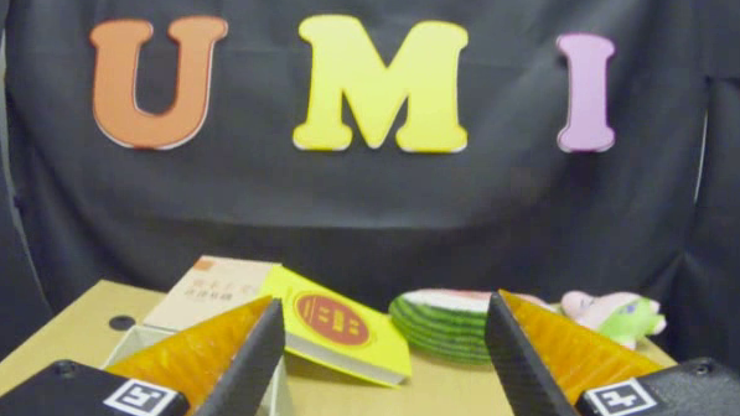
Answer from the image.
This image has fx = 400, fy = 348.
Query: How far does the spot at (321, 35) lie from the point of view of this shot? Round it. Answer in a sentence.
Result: Along the camera's viewing axis, the spot at (321, 35) is 29in out.
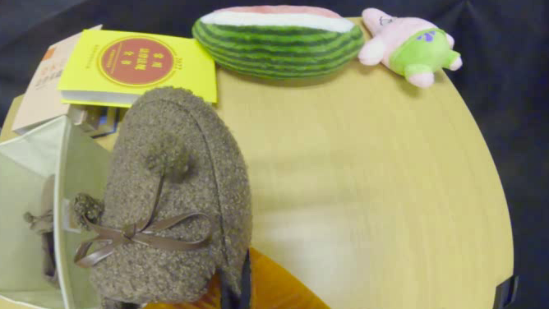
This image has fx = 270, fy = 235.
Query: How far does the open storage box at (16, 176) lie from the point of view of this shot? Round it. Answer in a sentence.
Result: Along the camera's viewing axis, the open storage box at (16, 176) is 11in out.
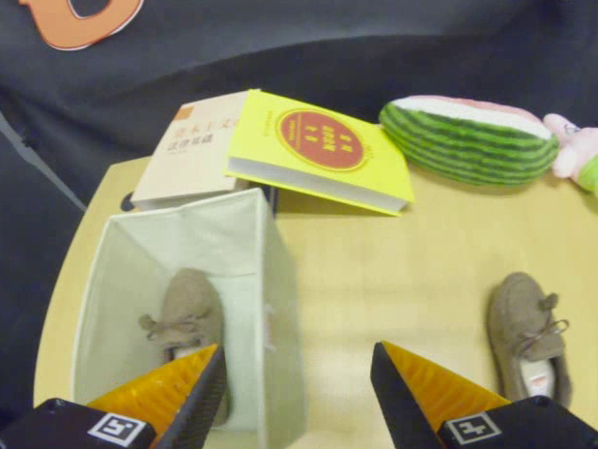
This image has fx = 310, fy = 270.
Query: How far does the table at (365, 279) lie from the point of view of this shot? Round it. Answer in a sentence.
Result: Along the camera's viewing axis, the table at (365, 279) is 16in out.
